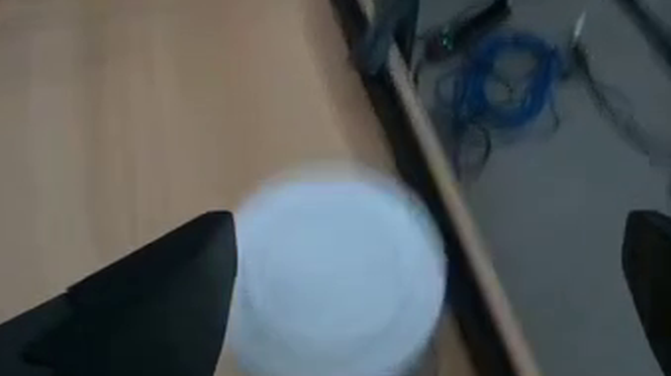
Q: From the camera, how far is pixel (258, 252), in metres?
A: about 0.128 meters
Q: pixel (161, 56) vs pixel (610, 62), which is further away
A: pixel (610, 62)
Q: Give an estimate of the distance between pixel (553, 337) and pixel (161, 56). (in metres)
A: about 0.935 meters
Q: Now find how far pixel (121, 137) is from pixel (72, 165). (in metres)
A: about 0.036 meters
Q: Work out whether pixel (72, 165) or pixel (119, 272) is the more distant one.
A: pixel (72, 165)
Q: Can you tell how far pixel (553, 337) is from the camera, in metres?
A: about 1.168 meters
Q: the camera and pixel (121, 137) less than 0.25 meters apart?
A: no
